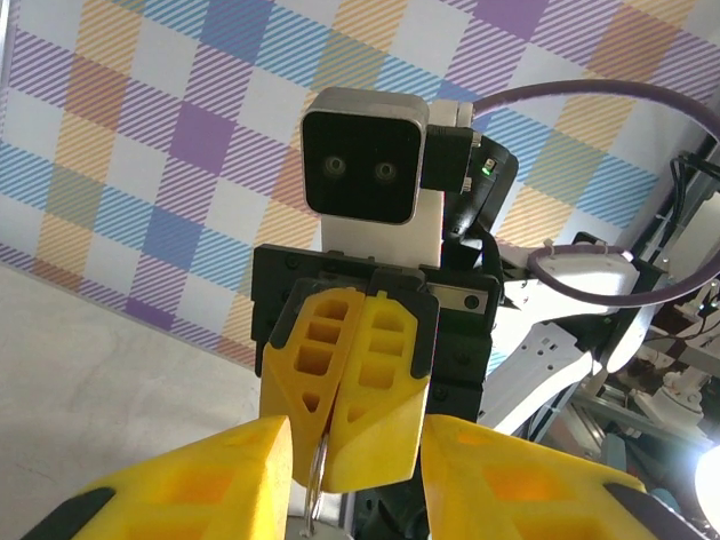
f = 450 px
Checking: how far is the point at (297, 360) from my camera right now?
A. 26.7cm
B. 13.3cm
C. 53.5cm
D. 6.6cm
B. 13.3cm
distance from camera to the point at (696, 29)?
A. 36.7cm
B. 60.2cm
B. 60.2cm
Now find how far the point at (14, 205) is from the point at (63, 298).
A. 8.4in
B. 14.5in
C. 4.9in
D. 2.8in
A. 8.4in
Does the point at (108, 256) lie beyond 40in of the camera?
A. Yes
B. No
B. No
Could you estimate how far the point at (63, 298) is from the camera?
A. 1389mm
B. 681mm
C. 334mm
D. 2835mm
B. 681mm
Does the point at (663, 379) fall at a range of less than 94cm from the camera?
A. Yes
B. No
B. No
